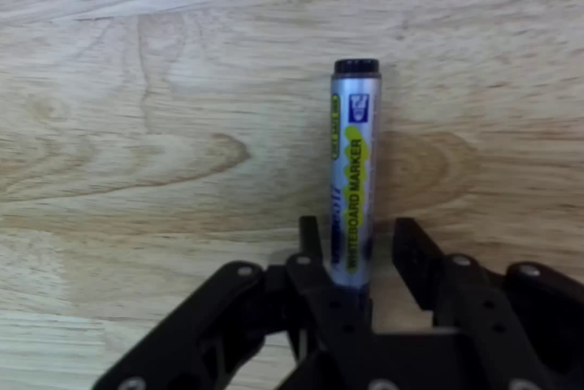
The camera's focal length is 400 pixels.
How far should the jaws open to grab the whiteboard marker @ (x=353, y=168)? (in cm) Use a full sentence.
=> The width across the whiteboard marker @ (x=353, y=168) works out to 1.7 centimetres.
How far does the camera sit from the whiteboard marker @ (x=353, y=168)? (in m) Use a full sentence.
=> From the lens, the whiteboard marker @ (x=353, y=168) is about 0.148 metres away.
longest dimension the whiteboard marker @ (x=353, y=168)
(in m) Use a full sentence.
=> The span of the whiteboard marker @ (x=353, y=168) along its longest direction is 0.089 metres.
